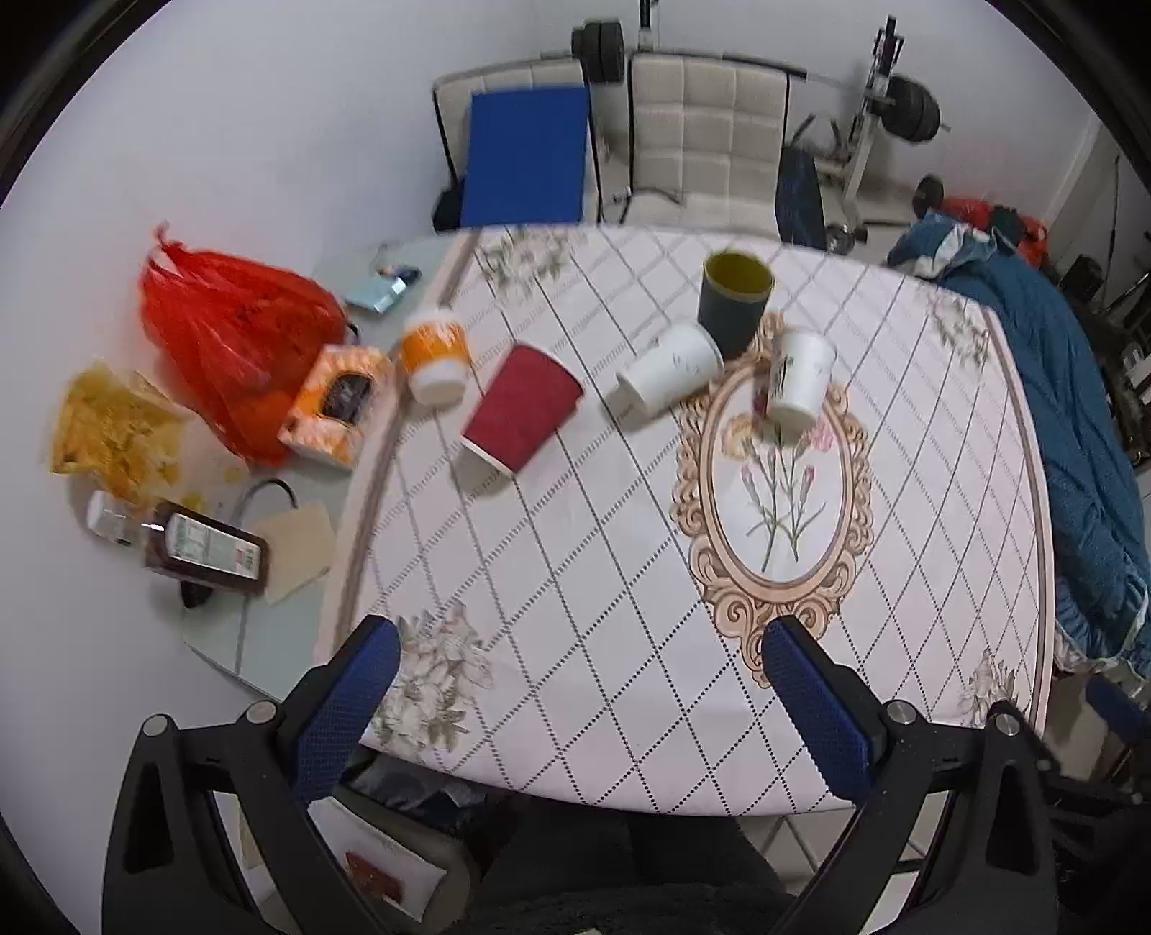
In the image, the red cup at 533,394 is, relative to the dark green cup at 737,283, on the left.
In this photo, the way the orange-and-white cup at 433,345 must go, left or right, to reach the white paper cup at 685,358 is right.
